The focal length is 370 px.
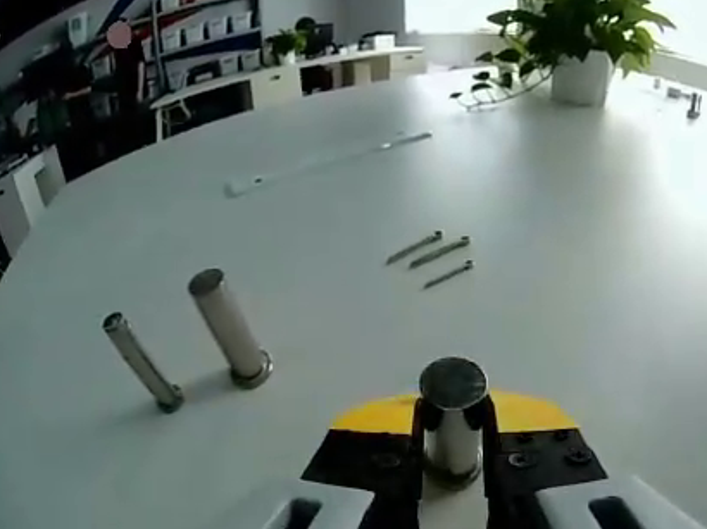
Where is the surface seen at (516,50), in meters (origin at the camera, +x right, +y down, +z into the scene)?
(0.297, -0.419, 0.571)

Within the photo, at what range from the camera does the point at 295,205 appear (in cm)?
36.4

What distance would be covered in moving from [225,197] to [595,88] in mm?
714

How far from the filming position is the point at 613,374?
0.480 feet

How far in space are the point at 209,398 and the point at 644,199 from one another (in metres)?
0.404

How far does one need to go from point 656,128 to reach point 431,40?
3524 millimetres

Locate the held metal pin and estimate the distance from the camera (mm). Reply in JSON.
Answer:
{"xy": [454, 412], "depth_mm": 97}

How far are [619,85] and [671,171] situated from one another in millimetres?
860

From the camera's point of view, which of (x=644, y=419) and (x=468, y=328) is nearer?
(x=644, y=419)

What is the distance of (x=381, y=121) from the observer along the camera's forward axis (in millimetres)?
596

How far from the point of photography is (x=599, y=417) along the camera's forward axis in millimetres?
131

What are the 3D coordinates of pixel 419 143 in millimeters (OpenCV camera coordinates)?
(86, -164, 472)

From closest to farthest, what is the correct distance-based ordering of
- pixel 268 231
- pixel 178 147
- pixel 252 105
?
pixel 268 231 < pixel 178 147 < pixel 252 105

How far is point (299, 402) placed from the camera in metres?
0.177

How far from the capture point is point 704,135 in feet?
1.410

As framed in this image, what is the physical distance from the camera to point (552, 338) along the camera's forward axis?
176 millimetres

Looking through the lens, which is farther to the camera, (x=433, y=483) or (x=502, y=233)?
(x=502, y=233)

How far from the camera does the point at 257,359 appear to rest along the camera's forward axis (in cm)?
18.9
